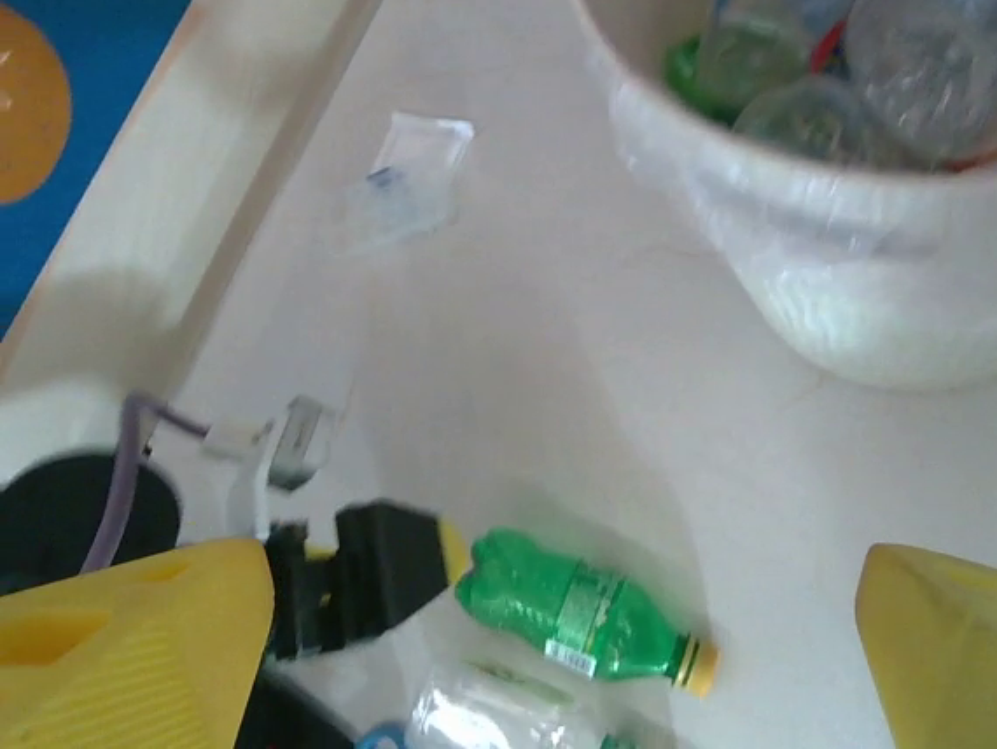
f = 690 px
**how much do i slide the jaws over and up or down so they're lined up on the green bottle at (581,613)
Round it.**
1 centimeter right and 26 centimeters down.

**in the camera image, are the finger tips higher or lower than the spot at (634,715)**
The finger tips are higher in the camera image.

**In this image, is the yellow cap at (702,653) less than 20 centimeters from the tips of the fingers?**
No.

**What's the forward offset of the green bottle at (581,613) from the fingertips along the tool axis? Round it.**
21 centimeters.

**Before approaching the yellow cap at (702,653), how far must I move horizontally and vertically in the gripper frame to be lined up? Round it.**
It's 8 centimeters right and 28 centimeters down in the gripper's frame.

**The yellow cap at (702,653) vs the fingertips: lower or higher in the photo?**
The yellow cap at (702,653) is lower in the photo.

